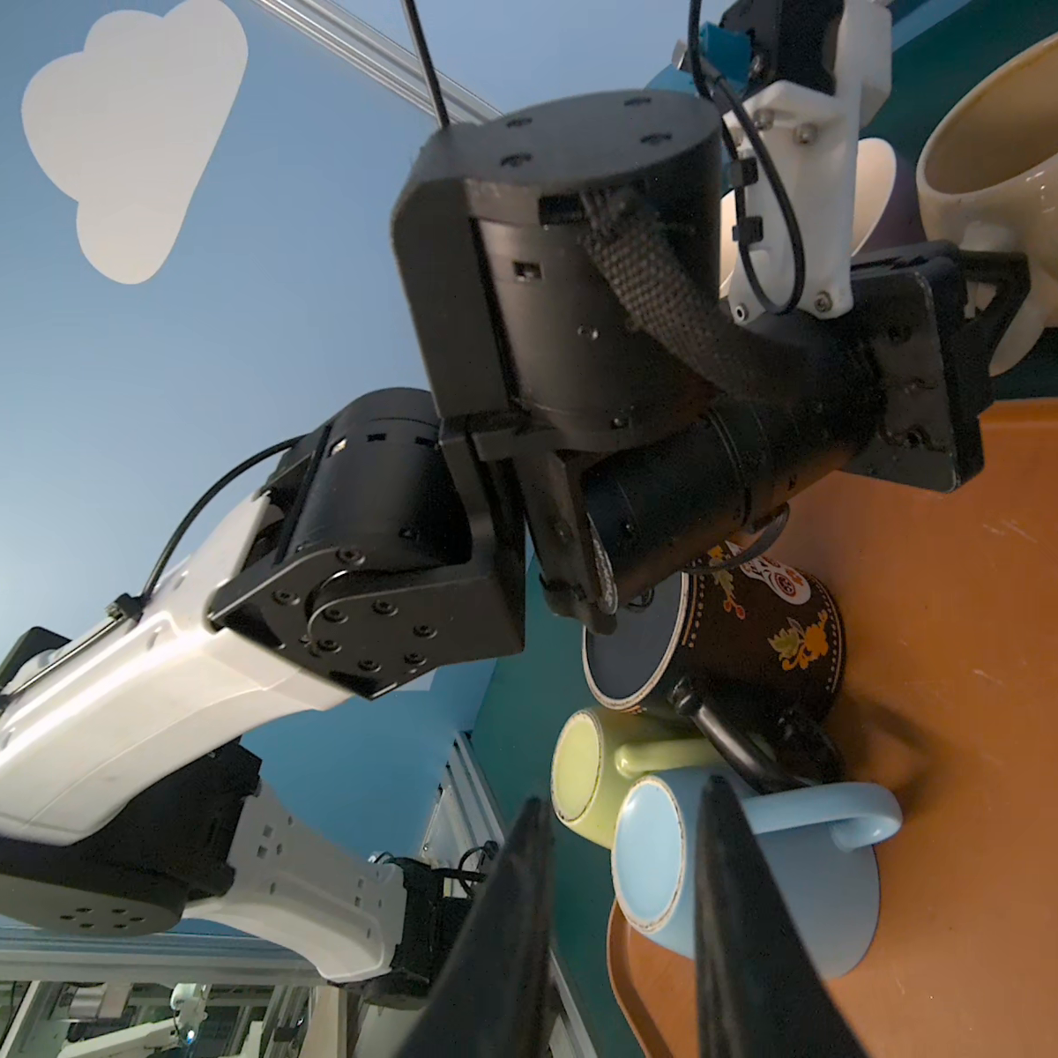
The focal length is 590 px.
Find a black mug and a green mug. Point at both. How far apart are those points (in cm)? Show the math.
Black mug: at (720, 655), depth ≈ 29.6 cm
Green mug: at (614, 747), depth ≈ 32.7 cm
Gap across the image ≈ 7.5 cm
Depth gap = 32.7 − 29.6 = 3.1 cm
Distance = √(gap across the image² + depth gap²) = √(7.5² + 3.1²) = 8.1 cm
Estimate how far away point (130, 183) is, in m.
0.622
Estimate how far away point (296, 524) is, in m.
0.171
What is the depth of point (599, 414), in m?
0.133
